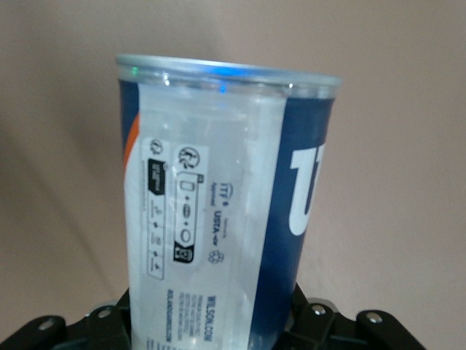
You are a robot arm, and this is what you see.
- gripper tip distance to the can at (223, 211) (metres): 0.090
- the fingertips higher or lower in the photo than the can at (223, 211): lower
